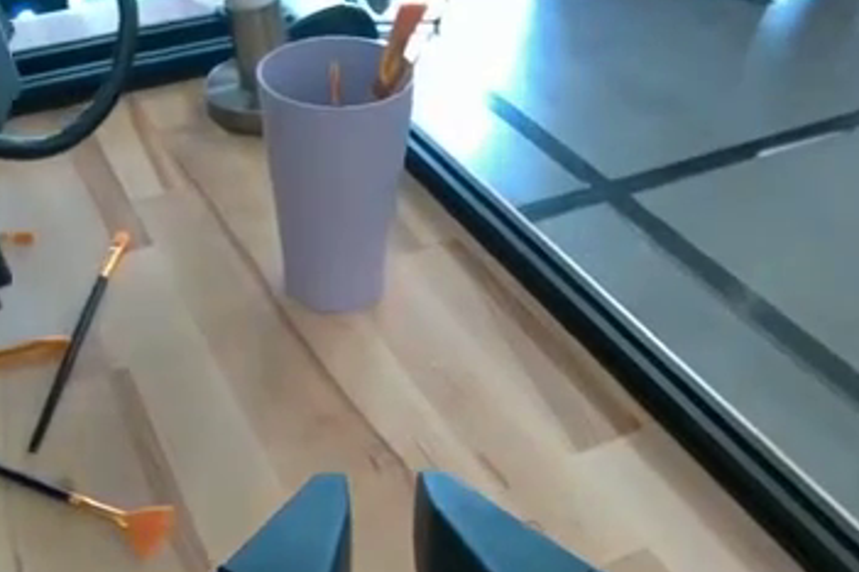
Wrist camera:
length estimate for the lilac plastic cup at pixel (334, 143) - 14.2 centimetres
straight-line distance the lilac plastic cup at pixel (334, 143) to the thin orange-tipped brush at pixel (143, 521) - 19.4 centimetres
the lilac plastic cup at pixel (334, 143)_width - 6.5 centimetres
